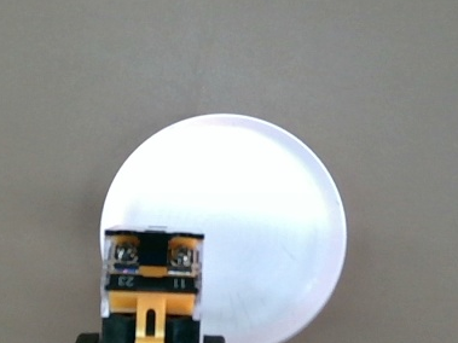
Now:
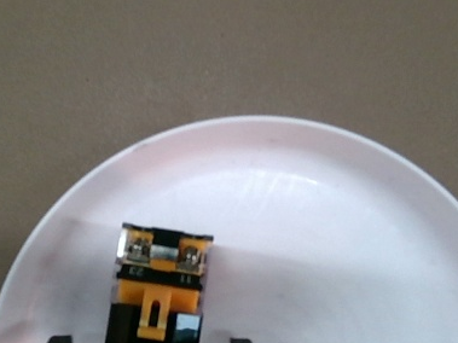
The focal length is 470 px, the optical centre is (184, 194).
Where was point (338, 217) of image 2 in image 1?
[262, 160]
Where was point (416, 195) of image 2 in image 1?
[297, 150]
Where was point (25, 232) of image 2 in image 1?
[113, 166]
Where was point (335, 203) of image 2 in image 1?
[261, 153]
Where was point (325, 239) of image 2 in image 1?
[256, 170]
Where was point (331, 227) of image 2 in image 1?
[259, 165]
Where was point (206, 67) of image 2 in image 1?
[202, 84]
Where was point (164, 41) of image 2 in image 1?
[181, 70]
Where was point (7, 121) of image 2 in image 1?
[103, 110]
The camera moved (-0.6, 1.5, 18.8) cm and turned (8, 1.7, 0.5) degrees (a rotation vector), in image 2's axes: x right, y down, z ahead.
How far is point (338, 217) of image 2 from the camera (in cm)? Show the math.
In image 1: (262, 160)
Lens distortion: small
With the camera's turn undone = (262, 160) rotated by (-8, -1.7, -0.5) degrees = (248, 225)
Disparity in x = 248 − 338 = -90 px
Pixels from centre = 248 − 184 = 64 px
Depth = (focal length × move right − pixels from centre × move ahead) ÷ disparity = (470 × (-0.6) − 64 × 18.8) ÷ (-90) = (-282 − 1203.2) ÷ (-90) = -1485.2 ÷ (-90) = 16.5 cm
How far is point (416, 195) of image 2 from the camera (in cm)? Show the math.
In image 1: (297, 150)
Lens distortion: small
With the camera's turn undone = (297, 150) rotated by (-8, -1.7, -0.5) degrees = (282, 215)
Disparity in x = 282 − 416 = -134 px
Pixels from centre = 282 − 184 = 98 px
Depth = (focal length × move right − pixels from centre × move ahead) ÷ disparity = (470 × (-0.6) − 98 × 18.8) ÷ (-134) = (-282 − 1842.4) ÷ (-134) = -2124.4 ÷ (-134) = 15.9 cm
